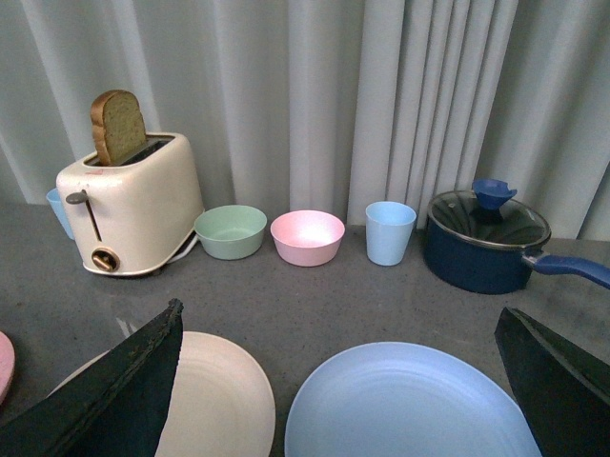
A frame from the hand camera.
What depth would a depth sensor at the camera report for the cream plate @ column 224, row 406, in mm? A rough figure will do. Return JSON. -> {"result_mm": 369}
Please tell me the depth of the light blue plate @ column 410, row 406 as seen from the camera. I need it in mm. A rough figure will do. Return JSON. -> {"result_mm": 378}
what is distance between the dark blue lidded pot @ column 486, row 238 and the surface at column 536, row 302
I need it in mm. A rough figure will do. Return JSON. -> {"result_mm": 118}
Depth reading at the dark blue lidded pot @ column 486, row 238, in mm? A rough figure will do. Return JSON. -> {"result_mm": 499}
